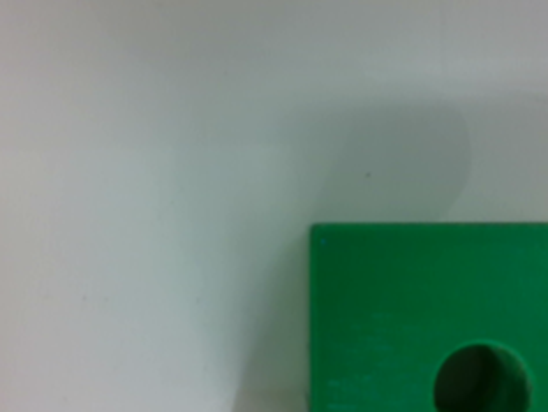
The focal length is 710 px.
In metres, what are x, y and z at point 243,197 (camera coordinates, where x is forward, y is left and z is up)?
(0.147, 0.006, 0.002)

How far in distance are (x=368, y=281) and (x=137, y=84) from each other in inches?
2.57

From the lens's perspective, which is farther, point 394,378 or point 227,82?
point 227,82

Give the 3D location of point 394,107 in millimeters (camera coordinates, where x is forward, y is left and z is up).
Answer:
(148, -25, 21)

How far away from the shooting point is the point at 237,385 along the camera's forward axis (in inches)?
5.72

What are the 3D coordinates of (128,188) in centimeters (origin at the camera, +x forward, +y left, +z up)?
(14.6, 3.0, 0.4)

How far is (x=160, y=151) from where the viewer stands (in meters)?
0.146

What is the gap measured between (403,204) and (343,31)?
0.125 ft

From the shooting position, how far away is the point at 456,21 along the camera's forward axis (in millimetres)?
149

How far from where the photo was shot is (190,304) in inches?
5.74

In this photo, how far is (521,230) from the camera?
114mm

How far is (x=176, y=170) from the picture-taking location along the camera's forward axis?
146 mm

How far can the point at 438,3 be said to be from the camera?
149 millimetres

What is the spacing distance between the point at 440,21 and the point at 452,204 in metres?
0.038

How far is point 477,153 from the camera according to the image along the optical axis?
0.149 meters

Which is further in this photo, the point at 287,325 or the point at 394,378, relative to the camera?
the point at 287,325

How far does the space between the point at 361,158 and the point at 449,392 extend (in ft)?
0.163

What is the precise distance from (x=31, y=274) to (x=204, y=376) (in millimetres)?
41

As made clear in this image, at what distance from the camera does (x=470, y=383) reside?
0.134 m

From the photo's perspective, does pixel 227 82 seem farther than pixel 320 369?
Yes

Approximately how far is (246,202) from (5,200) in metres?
0.048
